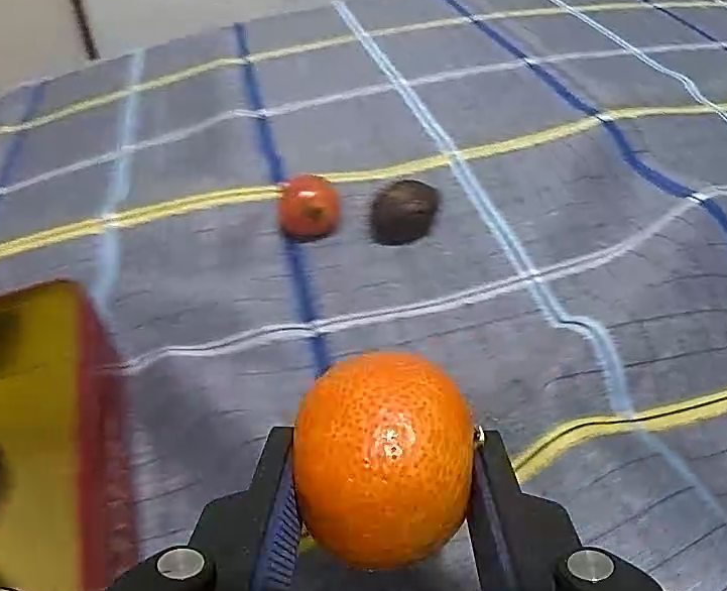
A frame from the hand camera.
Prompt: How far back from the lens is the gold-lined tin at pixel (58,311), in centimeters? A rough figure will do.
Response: 25 centimeters

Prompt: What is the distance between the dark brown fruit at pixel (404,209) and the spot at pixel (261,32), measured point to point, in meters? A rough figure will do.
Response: 0.34 meters

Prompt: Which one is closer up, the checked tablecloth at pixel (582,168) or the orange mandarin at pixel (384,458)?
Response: The orange mandarin

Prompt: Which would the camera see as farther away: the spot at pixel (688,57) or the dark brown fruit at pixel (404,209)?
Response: The spot at pixel (688,57)

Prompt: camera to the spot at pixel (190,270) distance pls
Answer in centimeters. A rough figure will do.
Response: 31 centimeters

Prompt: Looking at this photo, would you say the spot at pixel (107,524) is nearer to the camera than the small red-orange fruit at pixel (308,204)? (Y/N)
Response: Y

